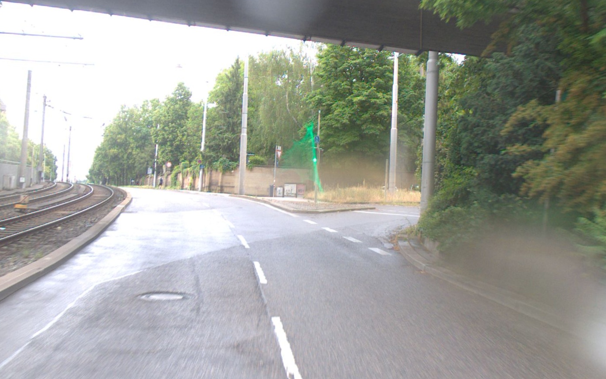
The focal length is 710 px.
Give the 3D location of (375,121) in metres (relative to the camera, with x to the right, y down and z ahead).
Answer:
(6.15, -5.54, 60.39)

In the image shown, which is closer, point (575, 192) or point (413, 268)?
point (575, 192)

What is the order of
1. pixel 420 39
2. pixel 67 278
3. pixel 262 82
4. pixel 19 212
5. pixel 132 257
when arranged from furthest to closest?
pixel 262 82, pixel 19 212, pixel 420 39, pixel 132 257, pixel 67 278

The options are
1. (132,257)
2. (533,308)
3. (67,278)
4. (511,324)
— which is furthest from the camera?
(132,257)

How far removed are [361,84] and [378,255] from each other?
45.9 metres

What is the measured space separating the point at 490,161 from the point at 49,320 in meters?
8.15

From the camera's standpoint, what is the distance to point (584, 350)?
681 centimetres

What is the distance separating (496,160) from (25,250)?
991 centimetres

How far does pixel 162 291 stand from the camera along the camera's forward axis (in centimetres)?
1025

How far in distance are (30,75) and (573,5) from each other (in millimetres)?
44733

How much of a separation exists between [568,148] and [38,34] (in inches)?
772

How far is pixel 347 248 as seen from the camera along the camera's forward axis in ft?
56.9

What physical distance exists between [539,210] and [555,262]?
2788 millimetres

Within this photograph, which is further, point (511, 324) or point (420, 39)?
point (420, 39)

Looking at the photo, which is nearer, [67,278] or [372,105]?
[67,278]

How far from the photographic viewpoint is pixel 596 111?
8981mm

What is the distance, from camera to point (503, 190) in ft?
44.7

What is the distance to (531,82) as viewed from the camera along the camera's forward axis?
11.9 metres

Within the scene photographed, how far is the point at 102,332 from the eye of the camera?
7464mm

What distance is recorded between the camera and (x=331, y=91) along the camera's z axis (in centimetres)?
6193

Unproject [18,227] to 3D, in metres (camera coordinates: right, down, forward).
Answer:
(-8.52, 1.09, 21.08)

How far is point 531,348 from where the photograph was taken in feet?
22.9

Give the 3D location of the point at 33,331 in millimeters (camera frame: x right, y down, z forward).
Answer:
(-2881, 1444, 7505)
